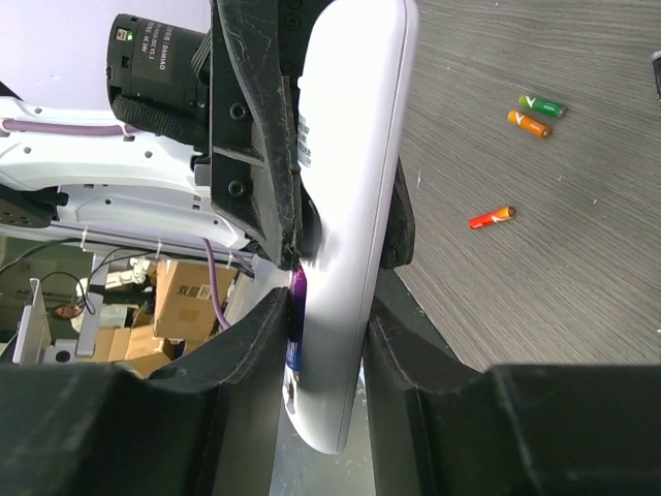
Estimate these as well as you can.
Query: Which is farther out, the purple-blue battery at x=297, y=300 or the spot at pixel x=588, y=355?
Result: the spot at pixel x=588, y=355
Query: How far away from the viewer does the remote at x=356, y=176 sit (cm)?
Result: Approximately 9.5 centimetres.
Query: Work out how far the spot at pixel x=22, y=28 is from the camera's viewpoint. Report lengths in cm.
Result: 55.4 centimetres, roughly.
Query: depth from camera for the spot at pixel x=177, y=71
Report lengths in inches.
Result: The spot at pixel x=177, y=71 sits about 8.3 inches away.
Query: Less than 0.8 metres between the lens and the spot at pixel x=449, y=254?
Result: yep
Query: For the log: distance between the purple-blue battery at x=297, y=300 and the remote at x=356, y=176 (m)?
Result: 0.046 metres
